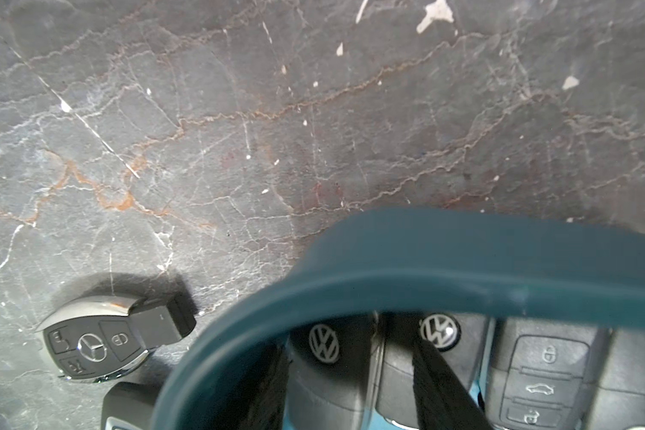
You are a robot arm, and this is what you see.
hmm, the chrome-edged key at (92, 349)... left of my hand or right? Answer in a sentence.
To grasp the chrome-edged key at (92, 349), the jaws have to slide left.
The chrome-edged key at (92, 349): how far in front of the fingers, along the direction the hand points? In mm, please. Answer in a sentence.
Measured along the approach axis, the fingertips are short of the chrome-edged key at (92, 349) by 18 mm.
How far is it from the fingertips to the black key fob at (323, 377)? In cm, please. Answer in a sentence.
From the end effector fingertips to the black key fob at (323, 377) it is 0.9 cm.
